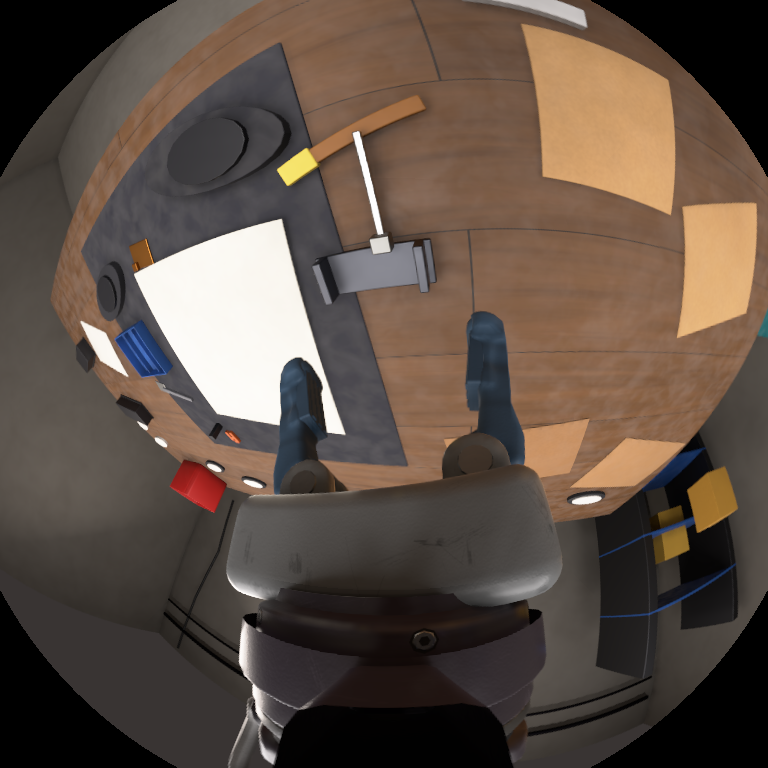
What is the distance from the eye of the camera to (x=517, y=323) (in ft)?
0.929

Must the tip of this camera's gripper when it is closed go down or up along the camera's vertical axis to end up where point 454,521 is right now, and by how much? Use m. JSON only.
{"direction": "down", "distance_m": 0.039}

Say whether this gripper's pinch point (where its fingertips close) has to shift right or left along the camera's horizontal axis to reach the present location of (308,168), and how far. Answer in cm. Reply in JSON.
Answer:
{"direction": "left", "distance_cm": 7.5}

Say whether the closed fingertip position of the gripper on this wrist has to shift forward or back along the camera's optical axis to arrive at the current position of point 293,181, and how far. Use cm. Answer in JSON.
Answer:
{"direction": "forward", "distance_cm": 7.4}

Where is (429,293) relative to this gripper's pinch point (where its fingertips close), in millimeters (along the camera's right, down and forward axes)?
(49, -87, 160)

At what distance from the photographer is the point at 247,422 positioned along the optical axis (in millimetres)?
577

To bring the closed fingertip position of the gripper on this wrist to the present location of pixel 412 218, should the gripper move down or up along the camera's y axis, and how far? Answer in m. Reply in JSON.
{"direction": "up", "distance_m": 0.149}

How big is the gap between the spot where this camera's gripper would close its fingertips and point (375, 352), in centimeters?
23.9

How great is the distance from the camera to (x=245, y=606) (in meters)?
1.493

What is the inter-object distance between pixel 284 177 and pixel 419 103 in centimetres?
14.8

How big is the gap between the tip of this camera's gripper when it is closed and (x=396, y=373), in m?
0.258

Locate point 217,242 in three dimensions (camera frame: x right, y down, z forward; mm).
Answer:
(-213, -181, 255)

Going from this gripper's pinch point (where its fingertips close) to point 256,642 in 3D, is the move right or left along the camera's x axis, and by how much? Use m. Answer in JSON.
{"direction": "left", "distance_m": 0.023}

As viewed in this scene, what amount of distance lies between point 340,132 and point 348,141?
0.042ft

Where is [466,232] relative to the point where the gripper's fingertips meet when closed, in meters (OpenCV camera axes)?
(0.080, -0.136, 0.101)

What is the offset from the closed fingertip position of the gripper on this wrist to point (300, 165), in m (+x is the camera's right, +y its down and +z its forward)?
(-0.083, -0.197, 0.061)

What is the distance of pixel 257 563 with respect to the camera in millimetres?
43

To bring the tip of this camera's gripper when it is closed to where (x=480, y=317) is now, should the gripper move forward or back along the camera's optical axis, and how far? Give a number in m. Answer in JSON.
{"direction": "back", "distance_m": 0.023}

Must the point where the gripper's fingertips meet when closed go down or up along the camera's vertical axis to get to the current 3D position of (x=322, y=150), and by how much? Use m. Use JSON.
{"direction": "up", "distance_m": 0.205}

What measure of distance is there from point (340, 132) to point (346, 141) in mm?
12
